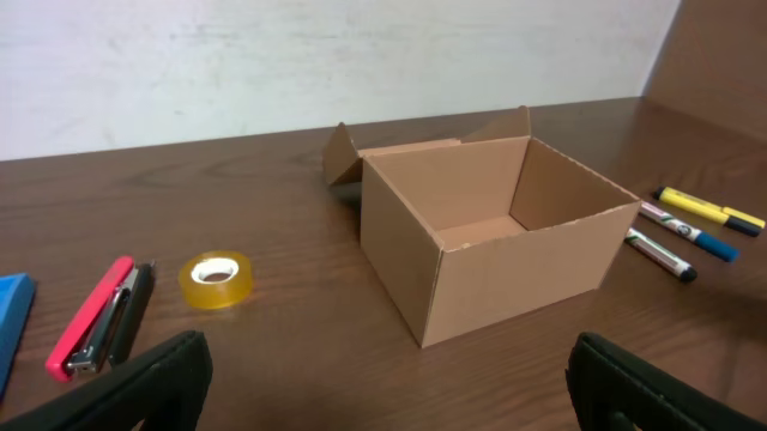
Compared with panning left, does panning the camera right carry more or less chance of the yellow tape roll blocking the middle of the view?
Less
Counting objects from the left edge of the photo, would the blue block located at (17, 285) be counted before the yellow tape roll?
Yes
